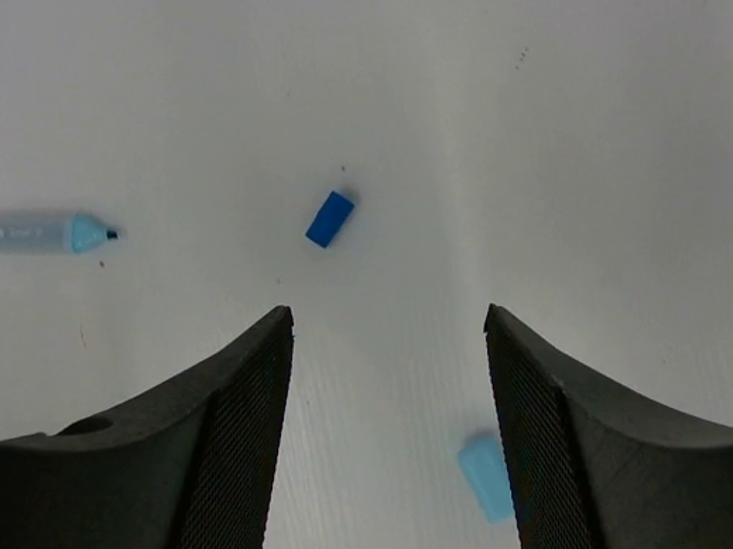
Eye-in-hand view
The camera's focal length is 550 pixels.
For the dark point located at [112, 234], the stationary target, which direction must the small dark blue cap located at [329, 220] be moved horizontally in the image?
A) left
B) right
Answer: A)
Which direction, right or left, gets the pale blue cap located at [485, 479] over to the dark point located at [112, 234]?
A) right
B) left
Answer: B)
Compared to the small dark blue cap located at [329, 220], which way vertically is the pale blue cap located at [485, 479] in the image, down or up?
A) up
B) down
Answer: B)
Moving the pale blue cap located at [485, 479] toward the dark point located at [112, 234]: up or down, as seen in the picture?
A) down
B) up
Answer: B)
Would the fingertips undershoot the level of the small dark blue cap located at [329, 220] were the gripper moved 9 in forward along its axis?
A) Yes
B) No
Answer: B)
